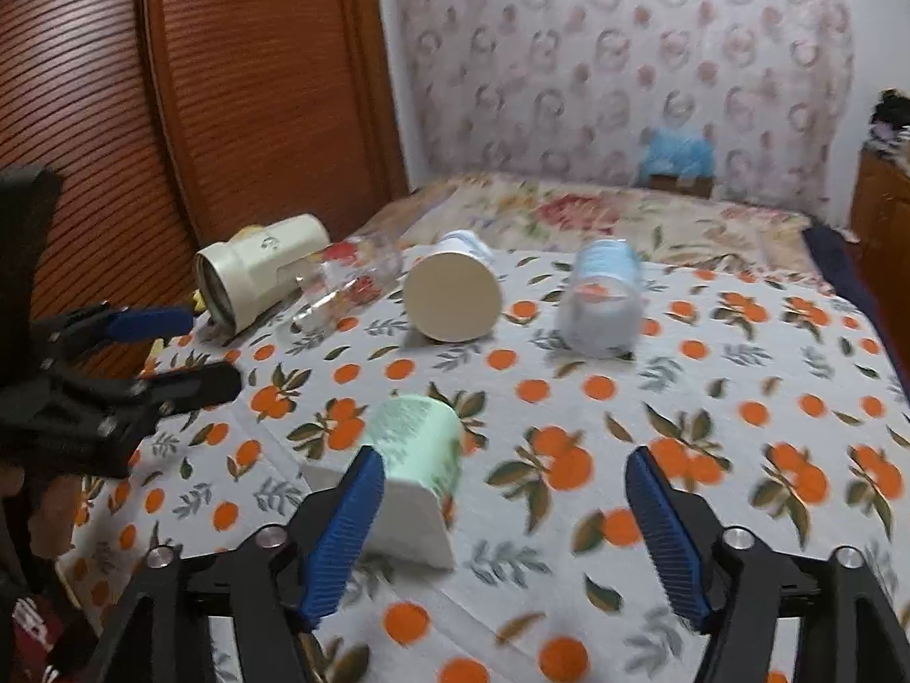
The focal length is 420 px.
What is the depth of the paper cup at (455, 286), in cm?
29.6
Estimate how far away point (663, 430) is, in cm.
22.4
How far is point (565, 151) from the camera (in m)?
1.99
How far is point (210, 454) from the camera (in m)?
0.24
